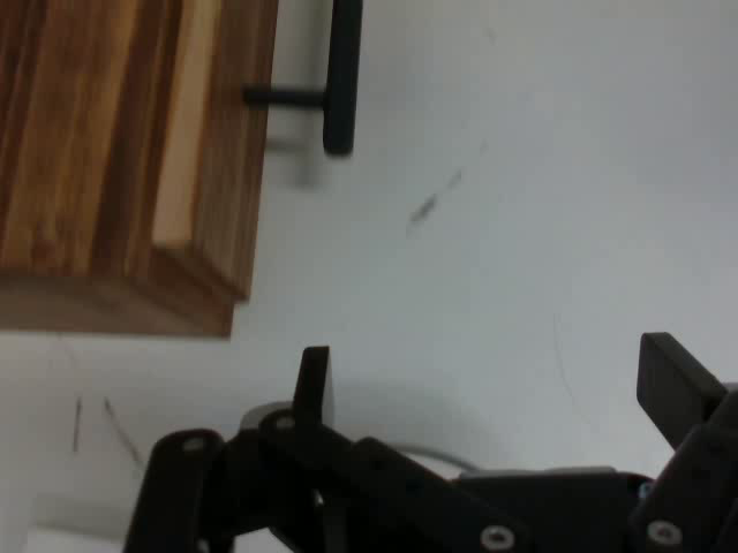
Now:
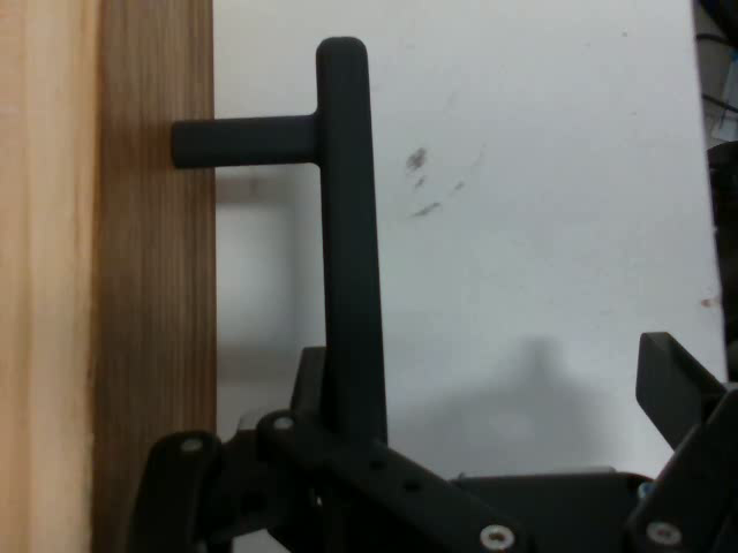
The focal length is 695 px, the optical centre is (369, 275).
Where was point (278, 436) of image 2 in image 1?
on the gripper
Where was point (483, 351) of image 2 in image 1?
[707, 72]
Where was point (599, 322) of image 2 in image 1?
out of view
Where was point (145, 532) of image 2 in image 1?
on the gripper
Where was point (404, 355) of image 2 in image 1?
[659, 70]
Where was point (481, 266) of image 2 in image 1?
[706, 27]
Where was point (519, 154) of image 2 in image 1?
out of view
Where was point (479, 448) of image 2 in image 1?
[704, 122]
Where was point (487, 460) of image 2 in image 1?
[708, 128]
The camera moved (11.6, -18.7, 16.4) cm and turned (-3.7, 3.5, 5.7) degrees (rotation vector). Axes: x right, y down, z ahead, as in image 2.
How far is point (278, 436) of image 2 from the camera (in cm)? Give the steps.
Same point in image 1: it moves with the camera, so can't triangulate
Estimated depth ≈ 12.8 cm
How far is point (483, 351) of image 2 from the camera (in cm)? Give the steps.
Same point in image 1: (707, 72)
Lens distortion: small
Corrected for the turn = (707, 72) rotated by (3.7, -3.5, -5.7) degrees = (639, -2)
Parallax in y = -2 - 351 = -353 px
Pixels from centre = -2 - 275 = -277 px
Depth = (focal length · move down - pixels from centre · move ahead) / parallax = (695 · (-18.7) - (-277) · 16.4) / (-353) = (-12996.5 - (-4542.8)) / (-353) = -8453.7 / (-353) = 23.9 cm
